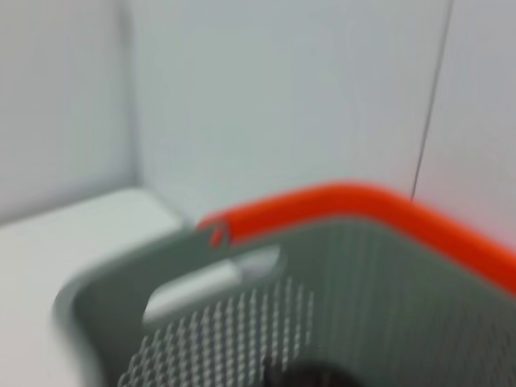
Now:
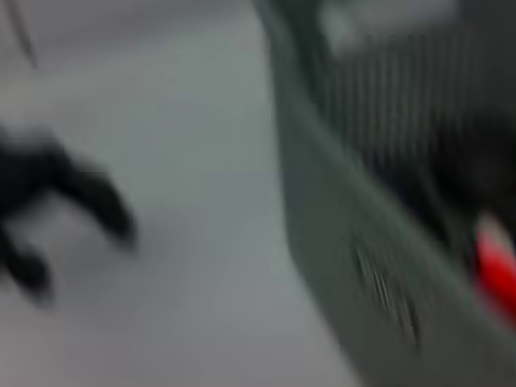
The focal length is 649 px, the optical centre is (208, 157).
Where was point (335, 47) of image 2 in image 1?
[150, 311]
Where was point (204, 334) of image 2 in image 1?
out of view
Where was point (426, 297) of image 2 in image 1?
out of view
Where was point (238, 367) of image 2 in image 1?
out of view
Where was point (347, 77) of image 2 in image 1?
[166, 333]
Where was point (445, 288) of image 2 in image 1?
out of view
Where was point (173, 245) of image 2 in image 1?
out of view
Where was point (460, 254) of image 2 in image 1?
out of view
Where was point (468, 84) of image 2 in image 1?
[293, 319]
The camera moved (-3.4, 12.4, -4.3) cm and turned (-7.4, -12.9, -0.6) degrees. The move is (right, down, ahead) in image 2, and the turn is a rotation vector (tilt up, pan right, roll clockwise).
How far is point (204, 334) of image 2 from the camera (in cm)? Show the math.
In image 1: out of view, so can't triangulate
Depth by eye: about 47.7 cm
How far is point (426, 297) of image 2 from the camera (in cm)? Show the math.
In image 1: out of view, so can't triangulate
Depth by eye: about 31.4 cm
